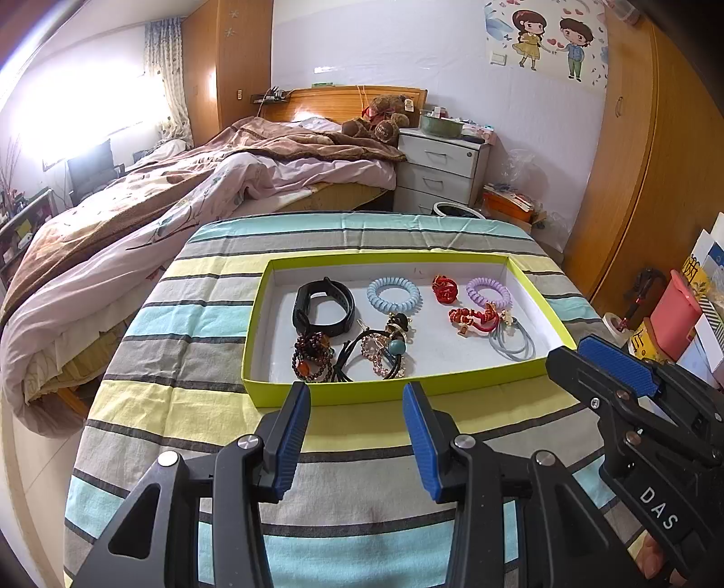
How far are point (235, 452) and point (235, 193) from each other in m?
0.774

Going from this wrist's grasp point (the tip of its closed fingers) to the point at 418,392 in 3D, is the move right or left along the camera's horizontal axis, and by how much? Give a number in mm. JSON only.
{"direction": "right", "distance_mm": 24}

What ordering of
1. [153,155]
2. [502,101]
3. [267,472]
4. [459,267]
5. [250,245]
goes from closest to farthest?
[267,472] < [459,267] < [250,245] < [502,101] < [153,155]

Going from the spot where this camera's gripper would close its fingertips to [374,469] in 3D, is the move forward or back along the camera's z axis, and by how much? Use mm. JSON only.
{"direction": "forward", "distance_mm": 29}

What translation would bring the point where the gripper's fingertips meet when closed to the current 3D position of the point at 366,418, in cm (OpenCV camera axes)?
(0.6, 3.7, 5.5)

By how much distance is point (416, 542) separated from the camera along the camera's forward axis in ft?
0.401

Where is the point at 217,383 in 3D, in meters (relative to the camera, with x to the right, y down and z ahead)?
(-0.112, 0.053, 0.196)

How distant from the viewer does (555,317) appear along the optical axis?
224 millimetres

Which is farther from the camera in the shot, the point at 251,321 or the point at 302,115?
the point at 302,115

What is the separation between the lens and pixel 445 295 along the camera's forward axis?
0.273 m

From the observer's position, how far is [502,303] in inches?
10.61

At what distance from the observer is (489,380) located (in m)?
0.194

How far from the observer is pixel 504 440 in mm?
171

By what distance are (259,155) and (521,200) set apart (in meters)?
1.311

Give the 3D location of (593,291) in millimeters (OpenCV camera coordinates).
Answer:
(850, -90, 737)

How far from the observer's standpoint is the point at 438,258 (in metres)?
0.294

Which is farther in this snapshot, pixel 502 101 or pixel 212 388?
pixel 502 101

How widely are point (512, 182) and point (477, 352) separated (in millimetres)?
1516

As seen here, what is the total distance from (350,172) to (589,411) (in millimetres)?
1065

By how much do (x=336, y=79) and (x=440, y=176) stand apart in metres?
1.251

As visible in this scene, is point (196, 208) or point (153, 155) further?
point (153, 155)

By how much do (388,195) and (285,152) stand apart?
0.594 meters

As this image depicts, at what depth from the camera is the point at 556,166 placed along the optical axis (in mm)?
1094

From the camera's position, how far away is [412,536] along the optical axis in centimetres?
12.5

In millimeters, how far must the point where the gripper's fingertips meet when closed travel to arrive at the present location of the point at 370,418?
68

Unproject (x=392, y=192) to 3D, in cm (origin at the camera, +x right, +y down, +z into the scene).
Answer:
(17.5, -63.8, 132.7)

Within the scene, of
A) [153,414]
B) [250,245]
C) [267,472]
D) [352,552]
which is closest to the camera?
[267,472]
